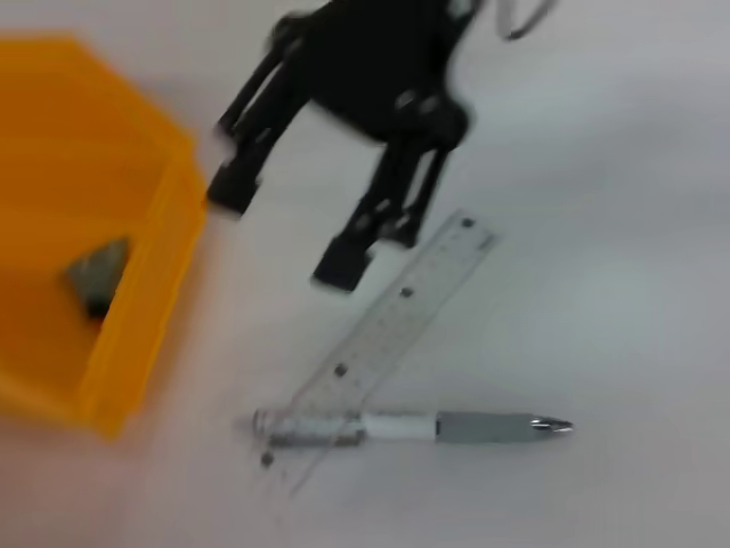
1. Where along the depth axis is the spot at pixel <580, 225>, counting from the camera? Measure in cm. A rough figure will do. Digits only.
34
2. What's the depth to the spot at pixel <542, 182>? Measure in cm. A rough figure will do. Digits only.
36
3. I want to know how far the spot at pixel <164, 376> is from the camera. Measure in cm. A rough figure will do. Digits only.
35
